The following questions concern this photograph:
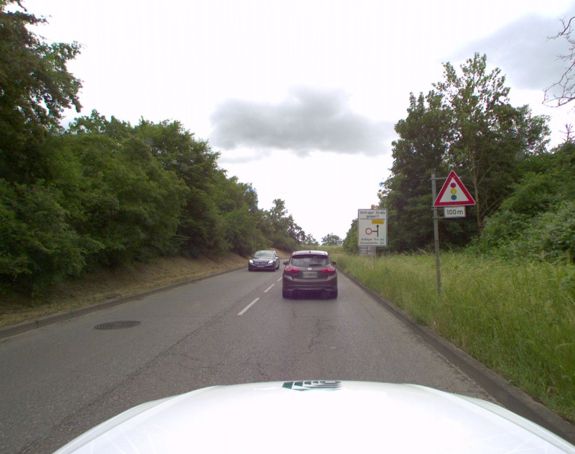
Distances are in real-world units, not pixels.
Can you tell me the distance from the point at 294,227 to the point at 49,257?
66.9m

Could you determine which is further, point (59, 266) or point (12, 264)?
point (59, 266)

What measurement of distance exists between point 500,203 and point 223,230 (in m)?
19.5

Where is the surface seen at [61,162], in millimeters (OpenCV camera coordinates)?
(-6386, -1773, 10666)

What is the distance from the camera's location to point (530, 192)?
708 inches

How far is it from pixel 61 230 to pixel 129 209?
275cm

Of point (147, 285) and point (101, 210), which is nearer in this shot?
point (101, 210)

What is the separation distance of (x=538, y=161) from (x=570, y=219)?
19101mm

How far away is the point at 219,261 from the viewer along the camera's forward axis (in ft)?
95.7

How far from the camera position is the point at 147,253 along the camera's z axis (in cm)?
1830

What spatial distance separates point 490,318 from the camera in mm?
4115

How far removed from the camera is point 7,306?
8.57m

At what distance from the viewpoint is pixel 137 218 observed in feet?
43.7

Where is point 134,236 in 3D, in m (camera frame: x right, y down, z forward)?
(-5.43, 0.35, 13.14)

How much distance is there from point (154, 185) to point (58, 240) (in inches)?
200

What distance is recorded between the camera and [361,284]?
563 inches

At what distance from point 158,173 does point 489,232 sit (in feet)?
53.7

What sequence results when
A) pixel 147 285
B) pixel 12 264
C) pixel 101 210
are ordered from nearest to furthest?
pixel 12 264
pixel 101 210
pixel 147 285

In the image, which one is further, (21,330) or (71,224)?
(71,224)

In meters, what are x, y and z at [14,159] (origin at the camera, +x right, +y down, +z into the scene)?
(-7.25, -1.75, 10.10)

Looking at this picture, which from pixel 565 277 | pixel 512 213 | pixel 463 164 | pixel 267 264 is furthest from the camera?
pixel 463 164

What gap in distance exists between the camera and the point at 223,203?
108 ft

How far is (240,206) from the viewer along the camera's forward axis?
114 feet
